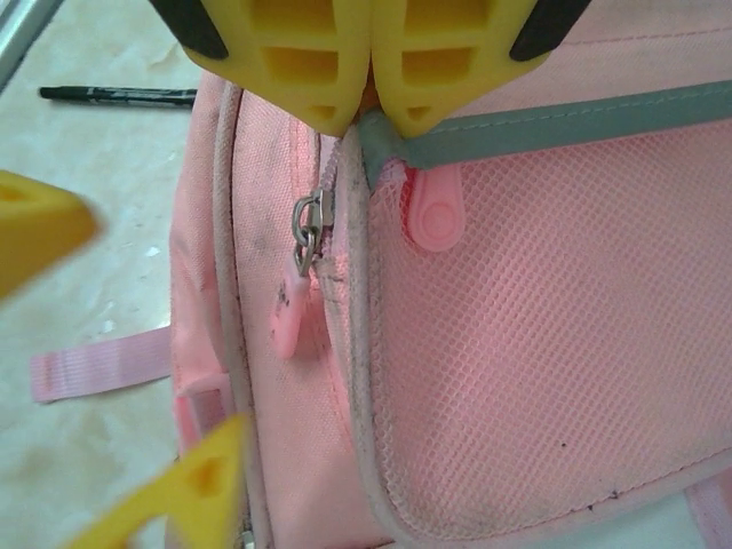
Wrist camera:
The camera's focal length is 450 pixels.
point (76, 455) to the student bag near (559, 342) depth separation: 5.0 inches
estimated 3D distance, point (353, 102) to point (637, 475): 4.6 inches
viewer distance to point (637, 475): 4.6 inches
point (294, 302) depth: 4.3 inches
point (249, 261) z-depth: 5.3 inches
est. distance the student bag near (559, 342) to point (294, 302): 2.6 inches
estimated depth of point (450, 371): 4.1 inches
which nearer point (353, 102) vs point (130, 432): point (353, 102)
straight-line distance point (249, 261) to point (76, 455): 7.5 inches
